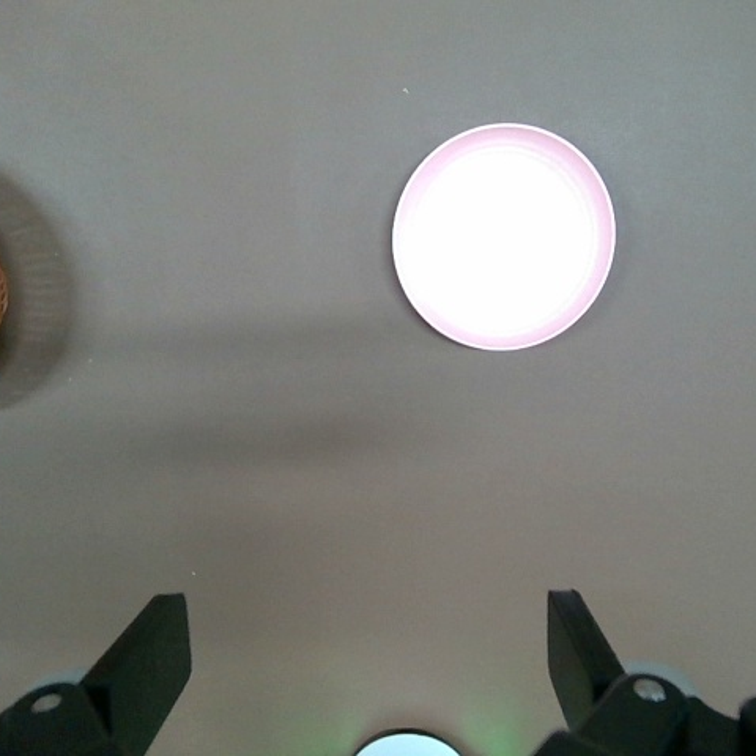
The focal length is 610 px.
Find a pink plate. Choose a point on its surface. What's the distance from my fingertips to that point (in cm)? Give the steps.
Where the fingertips would meet: pixel (368, 602), depth: about 16.4 cm
Pink plate: pixel (504, 238), depth: about 55.6 cm
Ahead = object depth - fingertip depth = 55.6 - 16.4 = 39.2 cm
Right of the fingertips: about 9.8 cm
Down from the fingertips: about -18.9 cm
Straight-line distance = sqrt(ahead^2 + right^2 + down^2) = sqrt(39.2^2 + 9.8^2 + (-18.9)^2) = 44.6 cm
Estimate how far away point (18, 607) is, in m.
0.666
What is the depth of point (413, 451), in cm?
61.1
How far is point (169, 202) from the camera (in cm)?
56.3
